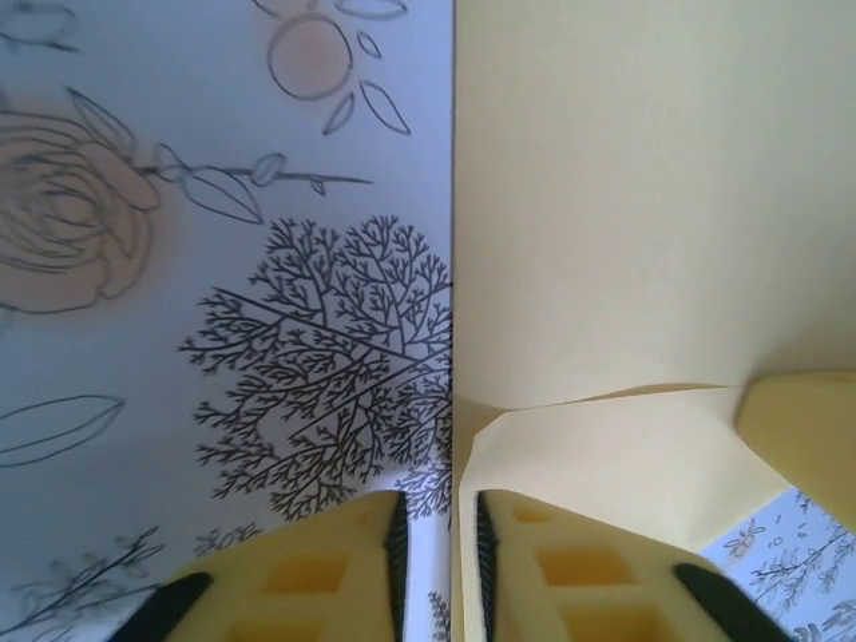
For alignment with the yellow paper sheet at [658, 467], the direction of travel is right.
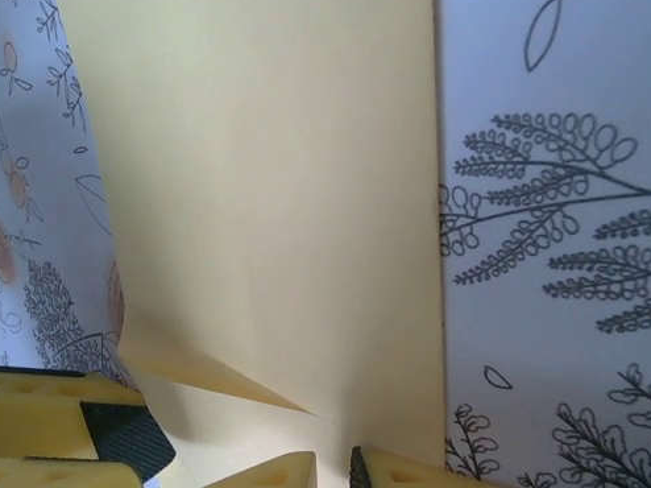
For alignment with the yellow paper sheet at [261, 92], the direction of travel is left.
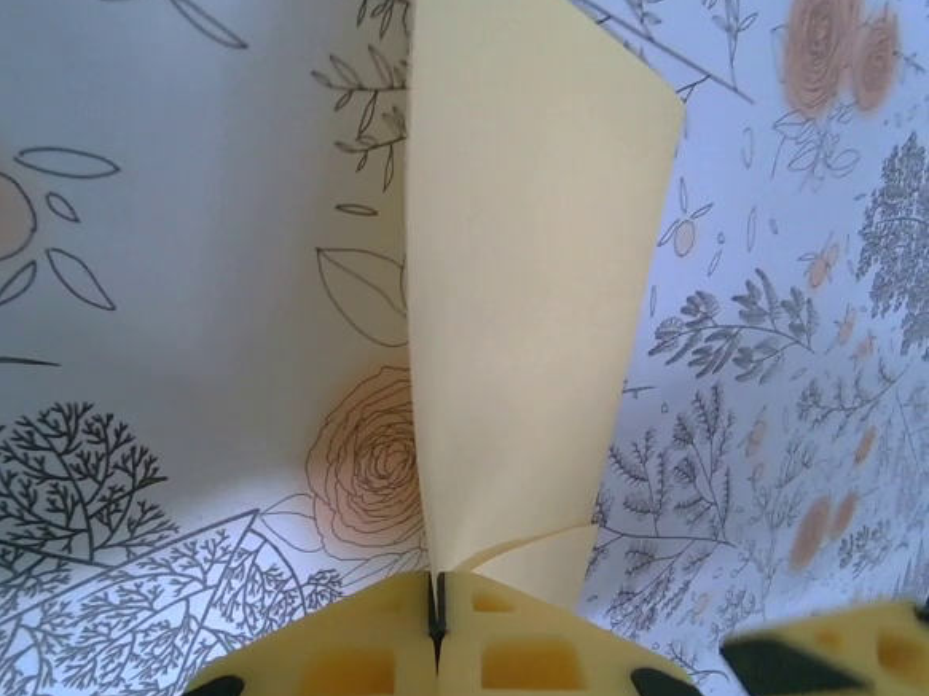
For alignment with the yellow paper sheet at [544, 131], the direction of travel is right.
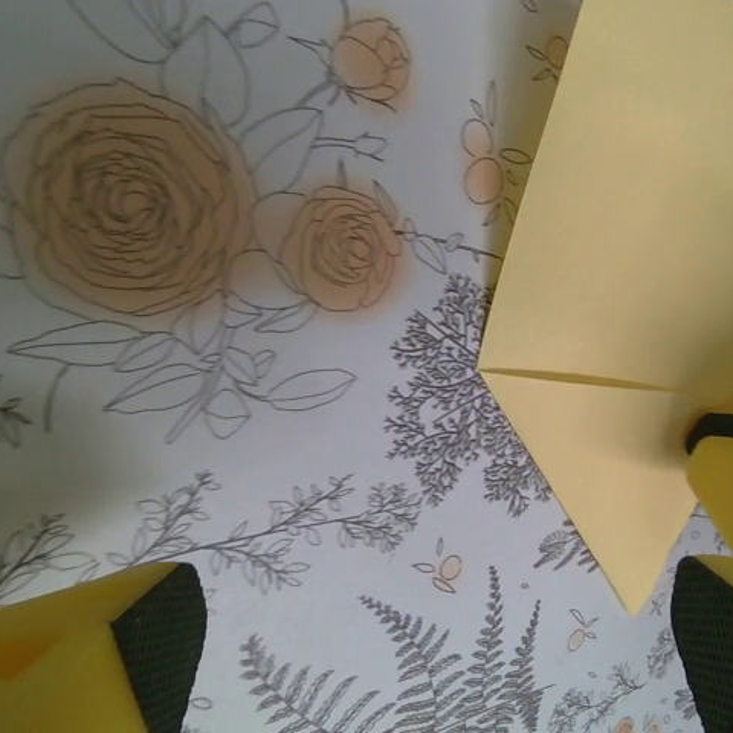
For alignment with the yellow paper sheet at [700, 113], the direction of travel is right.
